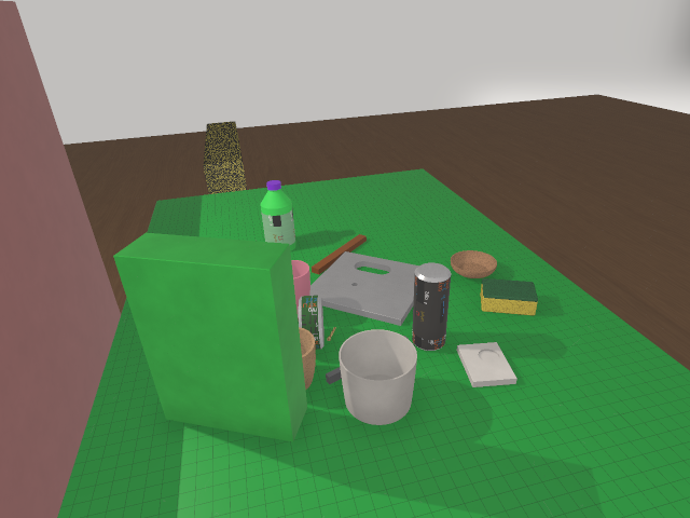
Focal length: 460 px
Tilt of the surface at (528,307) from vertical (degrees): 0
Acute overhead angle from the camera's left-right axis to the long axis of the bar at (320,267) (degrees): 55
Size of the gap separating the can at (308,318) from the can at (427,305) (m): 0.142
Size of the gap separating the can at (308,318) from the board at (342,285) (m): 0.060
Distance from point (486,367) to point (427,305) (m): 0.123
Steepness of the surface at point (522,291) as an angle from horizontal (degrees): 0
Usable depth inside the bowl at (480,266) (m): 0.021
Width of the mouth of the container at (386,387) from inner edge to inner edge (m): 0.098
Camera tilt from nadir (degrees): 61
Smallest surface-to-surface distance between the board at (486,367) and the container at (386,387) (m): 0.089
